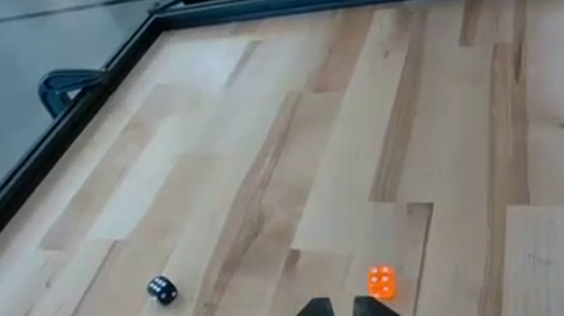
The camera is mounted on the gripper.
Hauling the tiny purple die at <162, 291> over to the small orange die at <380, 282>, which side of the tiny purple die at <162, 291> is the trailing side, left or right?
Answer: Left.
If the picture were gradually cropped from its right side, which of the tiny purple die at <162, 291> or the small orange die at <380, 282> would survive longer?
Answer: The tiny purple die.
